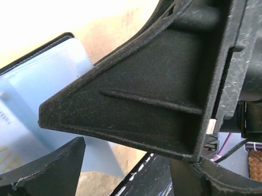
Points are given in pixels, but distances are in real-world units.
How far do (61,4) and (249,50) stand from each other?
0.16 meters

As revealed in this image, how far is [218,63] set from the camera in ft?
0.27

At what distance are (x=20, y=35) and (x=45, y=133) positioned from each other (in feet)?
0.25

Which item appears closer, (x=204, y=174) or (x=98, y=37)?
(x=204, y=174)

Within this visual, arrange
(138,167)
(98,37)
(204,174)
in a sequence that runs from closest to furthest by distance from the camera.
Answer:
(204,174) → (98,37) → (138,167)

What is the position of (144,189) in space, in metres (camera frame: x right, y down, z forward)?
(0.017, 0.118, 0.252)

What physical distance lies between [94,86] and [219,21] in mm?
61

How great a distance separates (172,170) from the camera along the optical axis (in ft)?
0.42

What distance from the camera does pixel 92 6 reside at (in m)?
0.21

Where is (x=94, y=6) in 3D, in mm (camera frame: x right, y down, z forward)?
(-37, -93, 211)

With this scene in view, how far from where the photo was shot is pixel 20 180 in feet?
0.23

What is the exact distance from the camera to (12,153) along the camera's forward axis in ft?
0.45

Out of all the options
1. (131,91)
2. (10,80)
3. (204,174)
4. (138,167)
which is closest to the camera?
(204,174)

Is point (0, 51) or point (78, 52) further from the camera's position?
point (78, 52)

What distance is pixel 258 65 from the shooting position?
111 millimetres

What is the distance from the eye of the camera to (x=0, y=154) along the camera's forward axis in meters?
0.13

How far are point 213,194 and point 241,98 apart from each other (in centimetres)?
8.8

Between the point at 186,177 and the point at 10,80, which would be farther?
the point at 10,80

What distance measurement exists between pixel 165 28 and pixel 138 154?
19.3 centimetres

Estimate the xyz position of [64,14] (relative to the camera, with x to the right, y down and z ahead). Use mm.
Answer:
(-60, -74, 184)

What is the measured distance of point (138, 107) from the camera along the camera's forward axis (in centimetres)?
9.8

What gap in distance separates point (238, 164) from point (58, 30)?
0.62 meters

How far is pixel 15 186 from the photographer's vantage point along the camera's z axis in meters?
0.06
